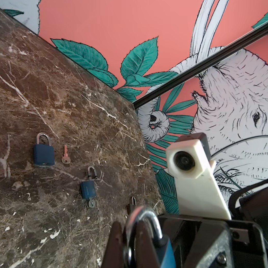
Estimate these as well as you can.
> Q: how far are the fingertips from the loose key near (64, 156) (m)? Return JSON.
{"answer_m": 0.331}
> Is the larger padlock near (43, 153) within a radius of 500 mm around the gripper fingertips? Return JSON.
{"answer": true}
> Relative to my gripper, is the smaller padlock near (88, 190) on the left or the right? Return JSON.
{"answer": "left"}
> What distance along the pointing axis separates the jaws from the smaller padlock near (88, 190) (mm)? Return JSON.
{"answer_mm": 235}
